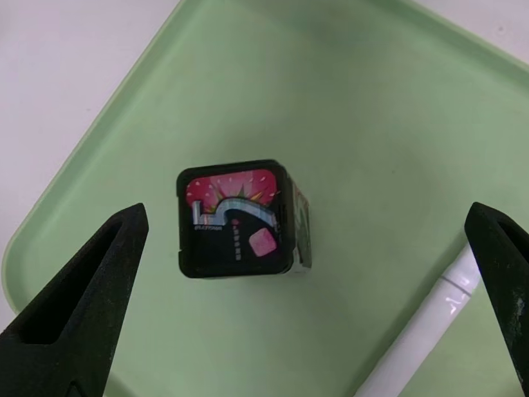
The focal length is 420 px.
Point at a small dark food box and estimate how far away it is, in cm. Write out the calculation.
Position in the image: (244, 205)
Opposite edges: (239, 163), (246, 275)
Size in the image = √((246 - 239)² + (275 - 163)²) = 112 px
True size ≈ 4.1 cm
Depth = focal length · true size / size in the image = 420 · 4.1 / 112 = 15.4 cm
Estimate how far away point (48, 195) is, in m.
0.253
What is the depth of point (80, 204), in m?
0.256
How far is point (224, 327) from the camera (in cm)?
23.0
